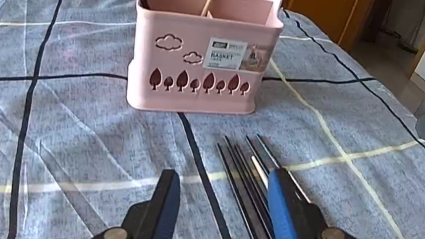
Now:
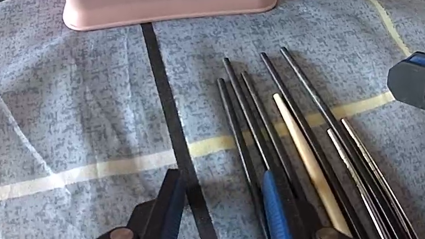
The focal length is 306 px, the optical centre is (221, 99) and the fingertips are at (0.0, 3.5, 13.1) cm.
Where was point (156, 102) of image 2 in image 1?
[190, 153]
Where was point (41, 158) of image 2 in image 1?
[125, 172]
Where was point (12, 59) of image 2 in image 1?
[97, 116]
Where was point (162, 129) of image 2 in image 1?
[194, 166]
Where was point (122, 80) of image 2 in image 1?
[170, 140]
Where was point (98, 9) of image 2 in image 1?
[154, 99]
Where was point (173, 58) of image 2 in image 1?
[198, 133]
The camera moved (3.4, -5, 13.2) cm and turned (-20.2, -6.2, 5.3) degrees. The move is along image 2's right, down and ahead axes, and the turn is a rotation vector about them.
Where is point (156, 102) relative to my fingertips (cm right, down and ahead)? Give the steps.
Same point in image 1: (190, 153)
Lens distortion: small
Corrected for the turn = (190, 153) rotated by (20.2, 6.2, -5.3) degrees = (224, 45)
Shift in x = 224 − 156 = 68 px
Pixels from centre = 224 − 221 = 3 px
Depth = (focal length × move right − pixels from centre × move ahead) ÷ shift = (306 × 3.4 − 3 × 13.2) ÷ 68 = (1040.4 − 39.6) ÷ 68 = 1000.8 ÷ 68 = 14.7 cm
Right of the camera = (x − centre x) × depth ÷ focal length = (156 − 221) × 14.7 ÷ 306 = -3.1 cm
Down from the camera = (y − centre y) × depth ÷ focal length = (102 − 99) × 14.7 ÷ 306 = 0.1 cm
From the fingertips = (right, down, depth) − fingertips = (-3.1, 0.1, 14.7) − (0.0, 3.5, 13.1) = (-3.1, -3.4, 1.6) cm
Would closing now pinch that exact spot? no
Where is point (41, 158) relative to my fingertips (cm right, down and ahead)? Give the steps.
Same point in image 1: (125, 172)
Lens distortion: too large to triangulate
Depth by eye ≈ 12.4 cm
Right of the camera ≈ -8.5 cm
Down from the camera ≈ 2.8 cm
From the fingertips = (right, down, depth) − fingertips = (-8.5, 2.8, 12.4) − (0.0, 3.5, 13.1) = (-8.5, -0.7, -0.7) cm
Would closing now pinch that exact spot? no
